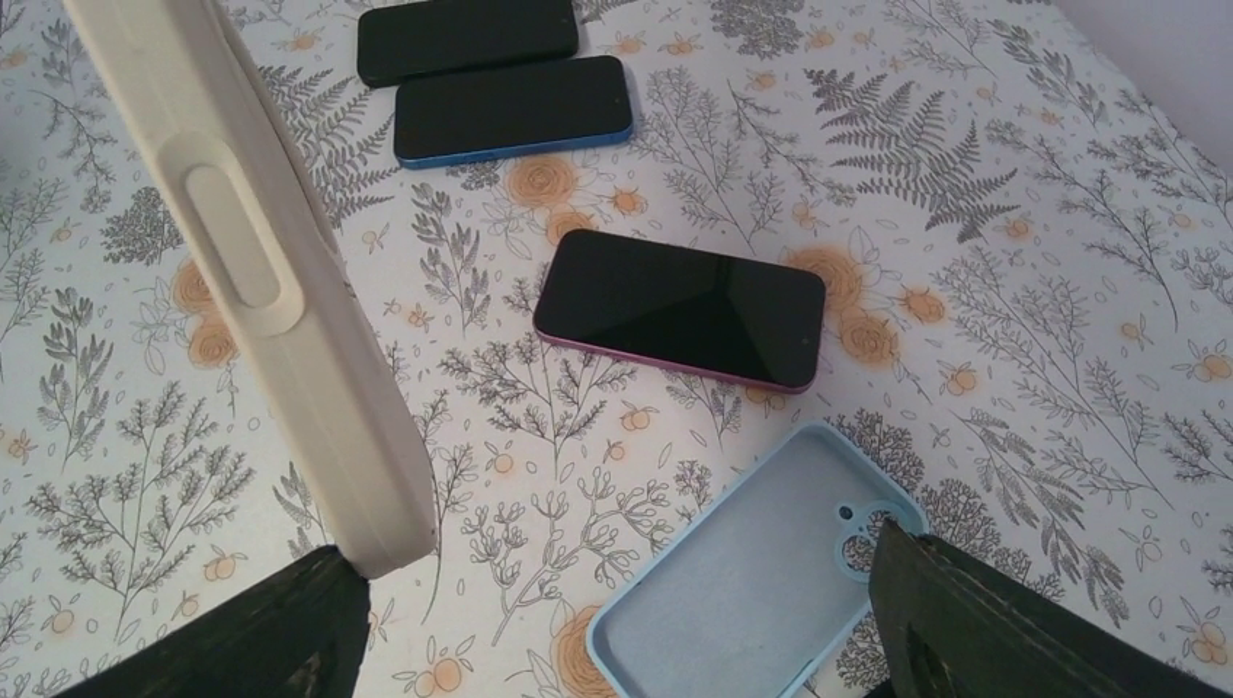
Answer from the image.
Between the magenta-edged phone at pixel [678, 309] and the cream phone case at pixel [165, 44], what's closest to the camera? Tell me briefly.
Going with the cream phone case.
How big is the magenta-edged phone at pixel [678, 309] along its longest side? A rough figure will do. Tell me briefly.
About 147 mm, I think.
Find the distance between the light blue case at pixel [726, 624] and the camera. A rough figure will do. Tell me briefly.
Estimated at 270 mm.
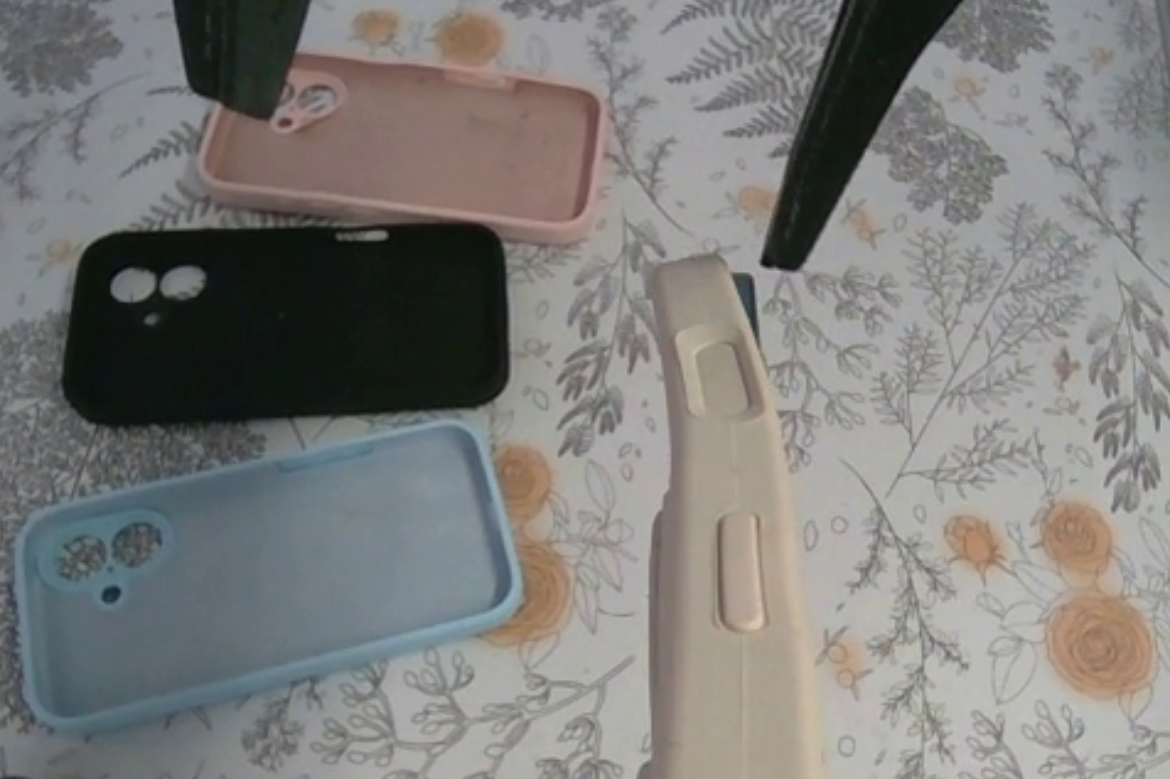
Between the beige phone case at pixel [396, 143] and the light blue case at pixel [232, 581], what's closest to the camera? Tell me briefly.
Going with the light blue case.
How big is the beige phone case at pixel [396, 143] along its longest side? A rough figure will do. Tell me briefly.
About 155 mm, I think.
